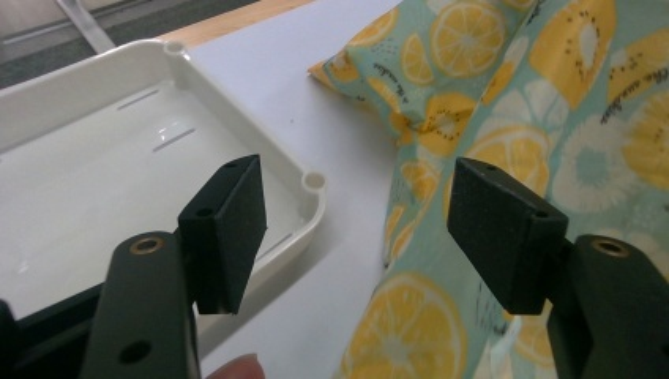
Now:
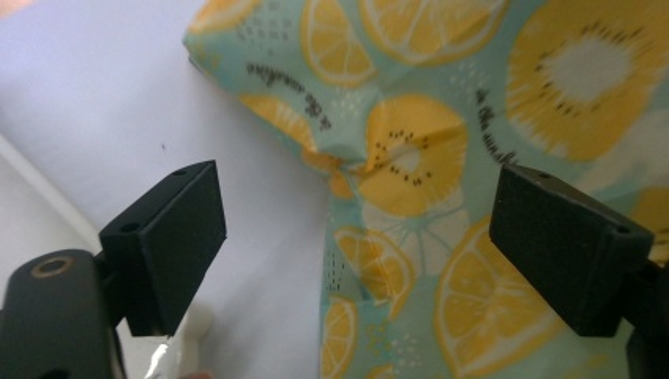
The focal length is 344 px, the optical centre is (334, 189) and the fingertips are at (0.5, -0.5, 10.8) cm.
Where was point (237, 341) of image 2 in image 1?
[335, 225]
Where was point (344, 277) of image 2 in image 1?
[403, 191]
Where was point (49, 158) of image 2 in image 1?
[234, 118]
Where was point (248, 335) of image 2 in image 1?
[341, 223]
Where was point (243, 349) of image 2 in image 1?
[338, 231]
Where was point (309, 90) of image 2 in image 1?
[399, 82]
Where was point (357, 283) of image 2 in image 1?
[409, 194]
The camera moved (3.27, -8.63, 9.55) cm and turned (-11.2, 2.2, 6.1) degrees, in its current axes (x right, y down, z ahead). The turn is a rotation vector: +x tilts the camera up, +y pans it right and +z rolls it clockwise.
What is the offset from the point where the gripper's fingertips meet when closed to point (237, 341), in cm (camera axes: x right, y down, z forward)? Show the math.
Match in image 1: (335, 225)
Lens distortion: small
With the camera's turn undone = (335, 225) rotated by (11.2, -2.2, -6.1) degrees = (322, 158)
Shift in y = 158 − 341 = -183 px
Pixels from centre = 158 − 189 = -31 px
Depth = (focal length × move down − pixels from centre × move ahead) ÷ shift = (344 × (-8.63) − (-31) × 9.55) ÷ (-183) = (-2968.72 − (-296.05)) ÷ (-183) = -2672.67 ÷ (-183) = 14.6 cm
Right of the camera = (x − centre x) × depth ÷ focal length = (237 − 334) × 14.6 ÷ 344 = -4.1 cm
Down from the camera = (y − centre y) × depth ÷ focal length = (341 − 189) × 14.6 ÷ 344 = 6.5 cm
Offset = (right, down, depth) − fingertips = (-4.1, 6.5, 14.6) − (0.5, -0.5, 10.8) = (-4.6, 7.0, 3.8) cm
Between the fingers? no
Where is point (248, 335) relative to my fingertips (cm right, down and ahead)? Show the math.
Match in image 1: (341, 223)
Lens distortion: small
With the camera's turn undone = (341, 223) rotated by (11.2, -2.2, -6.1) degrees = (328, 155)
Shift in y = 155 − 335 = -180 px
Pixels from centre = 155 − 189 = -34 px
Depth = (focal length × move down − pixels from centre × move ahead) ÷ shift = (344 × (-8.63) − (-34) × 9.55) ÷ (-180) = (-2968.72 − (-324.7)) ÷ (-180) = -2644.02 ÷ (-180) = 14.7 cm
Right of the camera = (x − centre x) × depth ÷ focal length = (248 − 334) × 14.7 ÷ 344 = -3.7 cm
Down from the camera = (y − centre y) × depth ÷ focal length = (335 − 189) × 14.7 ÷ 344 = 6.2 cm
Offset = (right, down, depth) − fingertips = (-3.7, 6.2, 14.7) − (0.5, -0.5, 10.8) = (-4.2, 6.7, 3.9) cm
Between the fingers? no
